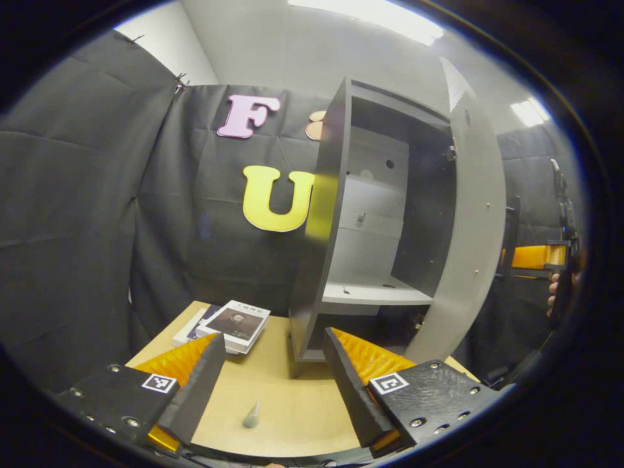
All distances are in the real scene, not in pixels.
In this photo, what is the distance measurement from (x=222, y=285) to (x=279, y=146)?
0.799 m

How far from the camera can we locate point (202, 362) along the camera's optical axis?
3.34 inches

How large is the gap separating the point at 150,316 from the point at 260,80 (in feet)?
5.941

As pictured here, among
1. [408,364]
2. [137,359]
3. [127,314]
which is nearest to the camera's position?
[408,364]

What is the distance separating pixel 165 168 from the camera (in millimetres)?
732

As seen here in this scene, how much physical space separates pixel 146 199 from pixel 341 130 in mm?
871

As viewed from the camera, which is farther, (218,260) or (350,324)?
(218,260)

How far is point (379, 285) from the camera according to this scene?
631 mm

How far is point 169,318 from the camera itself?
79.0 centimetres

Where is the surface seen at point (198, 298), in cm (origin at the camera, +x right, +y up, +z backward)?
(-53.4, -35.9, -84.5)

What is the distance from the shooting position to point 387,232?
0.793m

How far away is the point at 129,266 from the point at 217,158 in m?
0.706

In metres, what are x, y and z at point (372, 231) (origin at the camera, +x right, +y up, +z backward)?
(0.236, 0.013, -0.780)

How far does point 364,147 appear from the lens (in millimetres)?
752

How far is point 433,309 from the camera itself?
49.0cm

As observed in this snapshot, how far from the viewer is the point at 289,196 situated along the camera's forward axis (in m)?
0.915

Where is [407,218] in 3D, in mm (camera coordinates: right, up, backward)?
(387, 72, -775)

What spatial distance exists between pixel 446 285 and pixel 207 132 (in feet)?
3.876

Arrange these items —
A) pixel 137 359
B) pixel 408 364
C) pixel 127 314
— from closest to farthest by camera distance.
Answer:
pixel 408 364 → pixel 137 359 → pixel 127 314

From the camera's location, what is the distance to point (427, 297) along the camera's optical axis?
1.786 ft

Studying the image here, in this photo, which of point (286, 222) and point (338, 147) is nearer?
point (338, 147)

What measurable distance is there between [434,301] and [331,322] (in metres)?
0.367

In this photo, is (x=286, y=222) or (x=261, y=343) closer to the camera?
(x=261, y=343)
